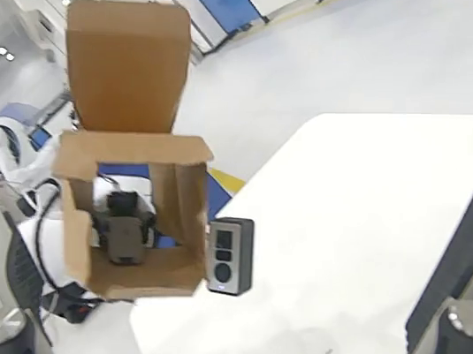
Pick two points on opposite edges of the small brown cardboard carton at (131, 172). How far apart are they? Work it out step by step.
True size ≈ 17.5 cm
Edge pixels: (125, 298), (141, 3)
Size in the image = √((141 - 125)² + (298 - 3)²) = 295 px
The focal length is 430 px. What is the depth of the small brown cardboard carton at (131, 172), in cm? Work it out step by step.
Distance = focal length × true size / size in the image = 430 × 17.5 / 295 = 25.5 cm
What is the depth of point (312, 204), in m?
0.702
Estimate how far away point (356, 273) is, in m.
0.526
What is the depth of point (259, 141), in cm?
294.3
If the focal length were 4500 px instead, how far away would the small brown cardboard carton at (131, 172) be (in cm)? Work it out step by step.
Distance = focal length × true size / size in the image = 4500 × 17.5 / 295 = 266.9 cm
